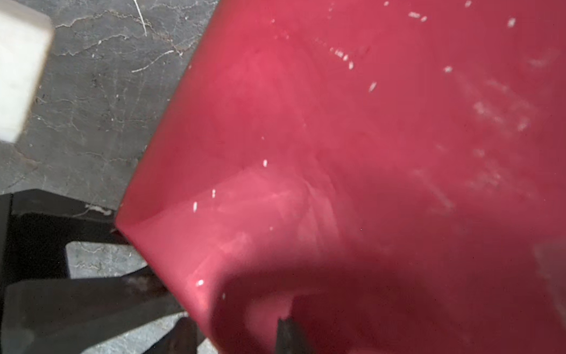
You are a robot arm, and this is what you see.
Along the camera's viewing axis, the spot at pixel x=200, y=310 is 11 cm out.
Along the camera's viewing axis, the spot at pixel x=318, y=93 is 10 cm out.
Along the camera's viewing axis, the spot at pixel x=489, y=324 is 9 cm out.
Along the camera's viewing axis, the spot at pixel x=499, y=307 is 9 cm out.
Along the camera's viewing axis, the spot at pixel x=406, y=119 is 9 cm out.
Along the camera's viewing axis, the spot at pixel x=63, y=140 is 23 cm out.
